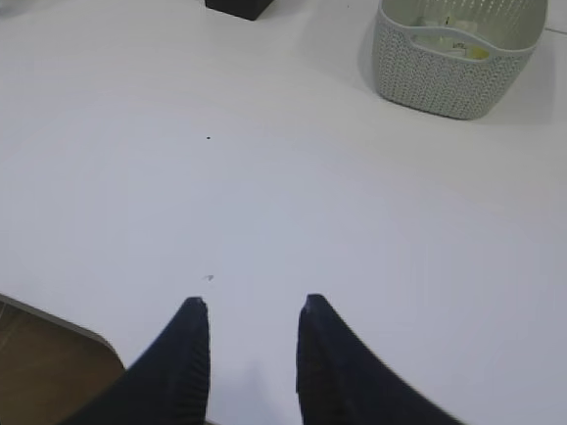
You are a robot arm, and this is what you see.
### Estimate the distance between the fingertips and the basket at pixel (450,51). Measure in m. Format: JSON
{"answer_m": 0.406}

